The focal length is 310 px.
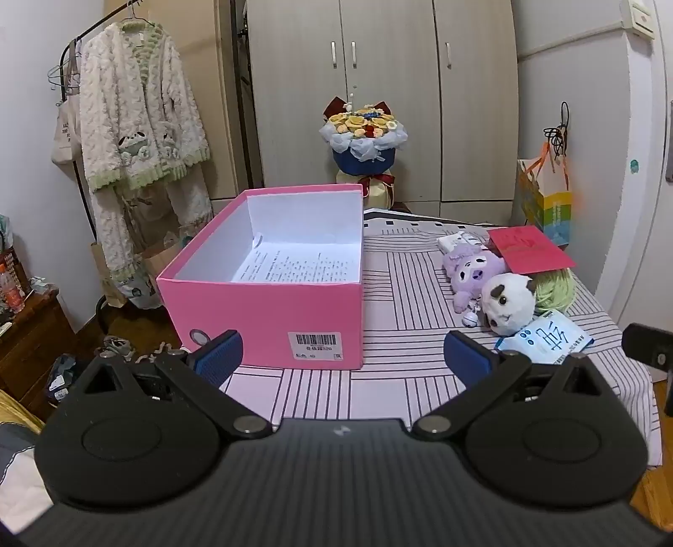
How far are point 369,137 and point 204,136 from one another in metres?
0.714

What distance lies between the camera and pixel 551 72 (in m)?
0.766

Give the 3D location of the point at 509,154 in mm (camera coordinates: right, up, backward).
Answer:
(710, 443, -1127)

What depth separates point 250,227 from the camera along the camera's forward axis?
55.5 centimetres

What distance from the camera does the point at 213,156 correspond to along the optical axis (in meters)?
1.286

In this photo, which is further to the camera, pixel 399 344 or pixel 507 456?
pixel 399 344

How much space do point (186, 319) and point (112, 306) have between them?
1.598 metres

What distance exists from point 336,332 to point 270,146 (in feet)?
3.419

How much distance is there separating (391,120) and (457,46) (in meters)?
0.477

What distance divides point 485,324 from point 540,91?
3.507ft

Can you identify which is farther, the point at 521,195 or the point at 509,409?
the point at 521,195

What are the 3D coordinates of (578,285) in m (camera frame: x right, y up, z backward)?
(0.402, -0.042, -0.416)

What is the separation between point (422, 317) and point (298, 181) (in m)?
0.957

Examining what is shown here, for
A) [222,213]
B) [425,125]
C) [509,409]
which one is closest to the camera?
[509,409]

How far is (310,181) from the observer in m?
1.218

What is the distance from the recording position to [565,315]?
356 mm

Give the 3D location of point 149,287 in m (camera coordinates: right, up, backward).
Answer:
(-0.854, -0.124, -1.223)

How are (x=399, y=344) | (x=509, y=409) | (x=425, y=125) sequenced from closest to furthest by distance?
(x=509, y=409) < (x=399, y=344) < (x=425, y=125)

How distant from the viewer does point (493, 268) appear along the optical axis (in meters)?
0.385

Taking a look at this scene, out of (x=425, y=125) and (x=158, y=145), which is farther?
(x=425, y=125)

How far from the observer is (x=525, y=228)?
46.5 centimetres

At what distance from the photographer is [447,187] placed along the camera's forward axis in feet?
3.982

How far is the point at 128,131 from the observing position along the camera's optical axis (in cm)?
82.3
